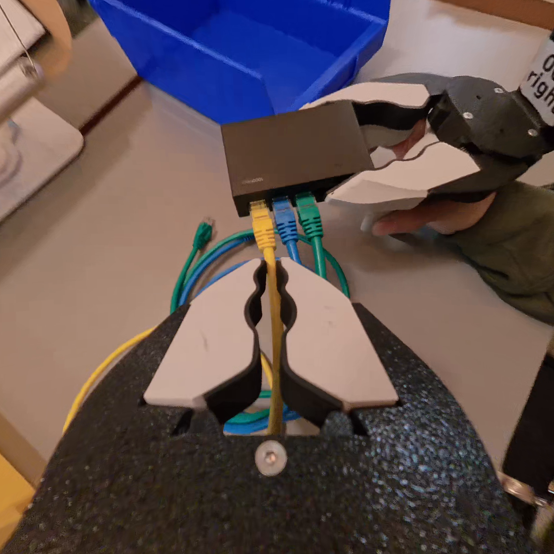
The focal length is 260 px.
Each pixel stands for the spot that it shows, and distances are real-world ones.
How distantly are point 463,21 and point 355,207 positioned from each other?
1.448 feet

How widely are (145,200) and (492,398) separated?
41.0 centimetres

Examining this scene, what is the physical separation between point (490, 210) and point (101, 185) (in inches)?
16.47

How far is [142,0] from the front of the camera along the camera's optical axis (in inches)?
13.35

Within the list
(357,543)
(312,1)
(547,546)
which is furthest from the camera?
(312,1)

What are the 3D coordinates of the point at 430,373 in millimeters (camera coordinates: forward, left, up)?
(70, -41, -26)

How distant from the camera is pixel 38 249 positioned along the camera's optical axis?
303mm

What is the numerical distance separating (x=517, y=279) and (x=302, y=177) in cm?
21.0

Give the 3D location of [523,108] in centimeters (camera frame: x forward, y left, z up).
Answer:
(17.6, -16.3, 11.2)

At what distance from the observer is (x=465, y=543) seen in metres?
0.039

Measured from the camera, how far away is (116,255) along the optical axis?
0.294m

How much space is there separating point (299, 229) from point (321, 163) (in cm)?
13.8

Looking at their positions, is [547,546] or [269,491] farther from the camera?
[547,546]

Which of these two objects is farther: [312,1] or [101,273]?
[312,1]

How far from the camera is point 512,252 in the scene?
21.6 centimetres

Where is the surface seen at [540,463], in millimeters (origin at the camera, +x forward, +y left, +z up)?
(226, -231, -164)

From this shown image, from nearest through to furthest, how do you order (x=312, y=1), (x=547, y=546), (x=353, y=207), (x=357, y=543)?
(x=357, y=543)
(x=353, y=207)
(x=547, y=546)
(x=312, y=1)

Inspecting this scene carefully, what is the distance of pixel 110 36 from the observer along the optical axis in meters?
0.424

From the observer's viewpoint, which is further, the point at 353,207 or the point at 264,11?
the point at 264,11

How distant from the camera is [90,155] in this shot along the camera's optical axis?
345 millimetres

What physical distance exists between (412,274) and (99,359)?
32.8cm

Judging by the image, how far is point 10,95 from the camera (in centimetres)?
23.9

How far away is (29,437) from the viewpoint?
0.236 metres
